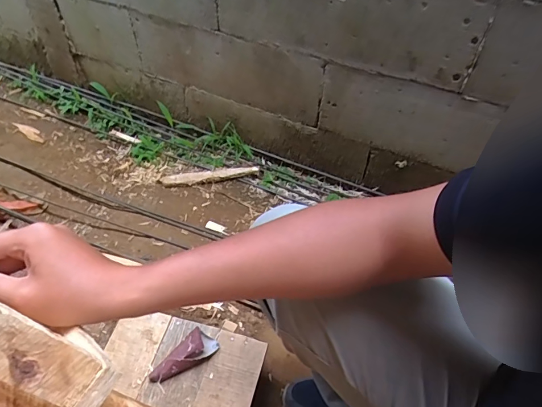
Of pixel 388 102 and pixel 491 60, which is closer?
pixel 491 60

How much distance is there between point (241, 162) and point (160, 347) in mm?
647

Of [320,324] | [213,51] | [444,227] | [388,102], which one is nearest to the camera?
[444,227]

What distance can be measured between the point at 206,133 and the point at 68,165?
45.0cm

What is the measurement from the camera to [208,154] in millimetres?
1230

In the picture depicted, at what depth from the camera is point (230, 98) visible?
1.112 metres

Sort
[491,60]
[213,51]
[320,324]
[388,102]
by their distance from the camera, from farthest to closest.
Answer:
[213,51], [388,102], [491,60], [320,324]

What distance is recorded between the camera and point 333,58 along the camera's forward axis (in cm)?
86.1

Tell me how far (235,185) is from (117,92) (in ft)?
1.866

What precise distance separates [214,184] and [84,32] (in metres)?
0.639

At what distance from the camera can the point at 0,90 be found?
1458mm

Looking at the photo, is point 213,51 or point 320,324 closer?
point 320,324

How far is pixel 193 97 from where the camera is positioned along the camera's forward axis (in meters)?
1.181

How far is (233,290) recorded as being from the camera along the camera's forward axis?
34.5 cm

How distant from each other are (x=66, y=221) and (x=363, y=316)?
36.92 inches

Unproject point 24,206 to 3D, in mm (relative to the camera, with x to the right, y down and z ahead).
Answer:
(-683, 9, 1078)

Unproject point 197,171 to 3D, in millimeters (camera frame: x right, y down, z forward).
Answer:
(-225, -98, 1188)

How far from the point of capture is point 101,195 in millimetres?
1112

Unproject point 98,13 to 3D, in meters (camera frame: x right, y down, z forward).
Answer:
(-0.505, -0.555, 1.136)

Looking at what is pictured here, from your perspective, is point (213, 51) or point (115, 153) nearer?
point (213, 51)

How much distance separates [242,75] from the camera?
3.385 ft

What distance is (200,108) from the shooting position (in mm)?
1194

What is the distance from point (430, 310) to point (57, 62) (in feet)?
4.745
